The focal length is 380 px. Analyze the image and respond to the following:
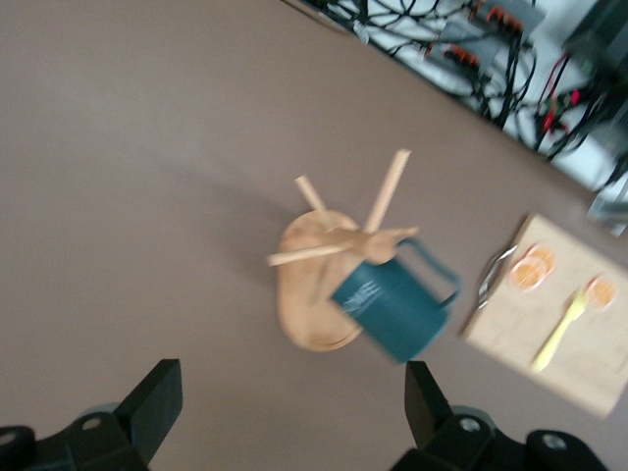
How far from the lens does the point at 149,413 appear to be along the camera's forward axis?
0.411ft

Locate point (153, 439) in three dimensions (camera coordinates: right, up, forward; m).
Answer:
(-0.056, -0.068, 0.128)

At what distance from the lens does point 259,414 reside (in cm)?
59.8

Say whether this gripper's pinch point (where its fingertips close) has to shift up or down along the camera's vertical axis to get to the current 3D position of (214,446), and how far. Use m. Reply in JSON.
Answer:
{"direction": "down", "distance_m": 0.262}

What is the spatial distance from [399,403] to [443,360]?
0.338 feet

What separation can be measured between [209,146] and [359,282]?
1.095 ft

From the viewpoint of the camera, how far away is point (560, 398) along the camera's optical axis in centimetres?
68.8

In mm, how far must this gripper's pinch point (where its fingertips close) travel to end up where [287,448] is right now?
525

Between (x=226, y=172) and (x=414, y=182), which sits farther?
(x=414, y=182)

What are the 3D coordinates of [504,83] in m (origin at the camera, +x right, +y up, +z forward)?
(0.308, 0.255, 0.618)

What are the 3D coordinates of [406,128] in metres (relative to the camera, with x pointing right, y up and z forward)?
(0.143, 0.177, 0.604)

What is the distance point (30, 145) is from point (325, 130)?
16.25 inches

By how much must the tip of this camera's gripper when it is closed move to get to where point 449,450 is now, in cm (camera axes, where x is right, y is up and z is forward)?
(4.4, 0.8, -6.8)

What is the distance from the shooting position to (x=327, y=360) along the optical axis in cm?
61.0

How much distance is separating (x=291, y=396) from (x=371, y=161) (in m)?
0.394

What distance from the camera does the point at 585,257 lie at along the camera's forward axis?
2.154 feet

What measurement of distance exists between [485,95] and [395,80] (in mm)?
150

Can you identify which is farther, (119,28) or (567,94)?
(567,94)

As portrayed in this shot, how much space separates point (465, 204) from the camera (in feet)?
2.066

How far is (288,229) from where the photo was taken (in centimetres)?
57.4

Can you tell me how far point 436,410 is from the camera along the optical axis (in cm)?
11.6

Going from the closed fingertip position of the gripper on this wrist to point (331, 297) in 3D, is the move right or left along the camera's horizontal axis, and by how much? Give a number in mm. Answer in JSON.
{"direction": "right", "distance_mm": 24}

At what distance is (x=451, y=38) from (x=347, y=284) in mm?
449

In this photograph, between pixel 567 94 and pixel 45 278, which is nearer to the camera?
pixel 45 278

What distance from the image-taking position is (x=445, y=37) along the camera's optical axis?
22.87 inches
